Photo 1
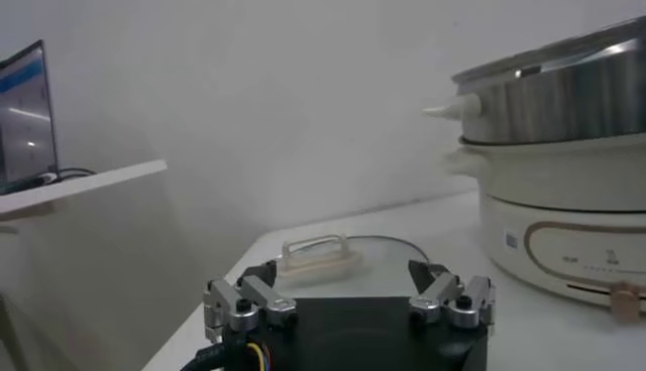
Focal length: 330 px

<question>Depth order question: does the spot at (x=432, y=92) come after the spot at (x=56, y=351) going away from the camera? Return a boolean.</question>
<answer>False</answer>
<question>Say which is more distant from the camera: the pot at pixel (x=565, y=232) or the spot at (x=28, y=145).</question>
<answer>spot at (x=28, y=145)</answer>
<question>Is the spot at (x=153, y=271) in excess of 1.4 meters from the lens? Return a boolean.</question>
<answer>False</answer>
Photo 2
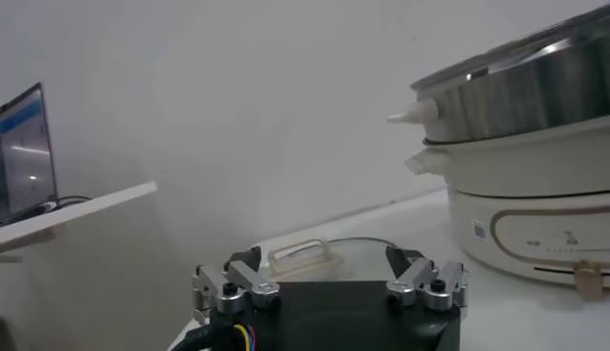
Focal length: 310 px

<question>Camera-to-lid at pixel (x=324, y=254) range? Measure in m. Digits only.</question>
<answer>0.472</answer>
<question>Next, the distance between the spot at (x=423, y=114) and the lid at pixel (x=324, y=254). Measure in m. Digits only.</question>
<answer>0.247</answer>
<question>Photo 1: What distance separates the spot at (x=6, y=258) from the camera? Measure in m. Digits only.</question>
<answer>0.917</answer>
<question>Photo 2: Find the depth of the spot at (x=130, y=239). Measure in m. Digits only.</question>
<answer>0.828</answer>
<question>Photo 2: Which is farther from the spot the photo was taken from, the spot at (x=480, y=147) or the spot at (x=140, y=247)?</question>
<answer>spot at (x=140, y=247)</answer>
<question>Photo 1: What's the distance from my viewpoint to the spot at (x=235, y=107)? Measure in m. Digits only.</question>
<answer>0.721</answer>
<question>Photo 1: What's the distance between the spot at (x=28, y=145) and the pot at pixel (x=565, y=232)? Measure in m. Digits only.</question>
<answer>0.885</answer>
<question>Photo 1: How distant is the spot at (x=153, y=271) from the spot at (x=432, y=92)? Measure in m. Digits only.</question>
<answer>0.795</answer>
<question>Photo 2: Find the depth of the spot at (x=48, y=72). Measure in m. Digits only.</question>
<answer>0.780</answer>
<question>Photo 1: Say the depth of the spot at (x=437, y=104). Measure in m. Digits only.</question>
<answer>0.659</answer>
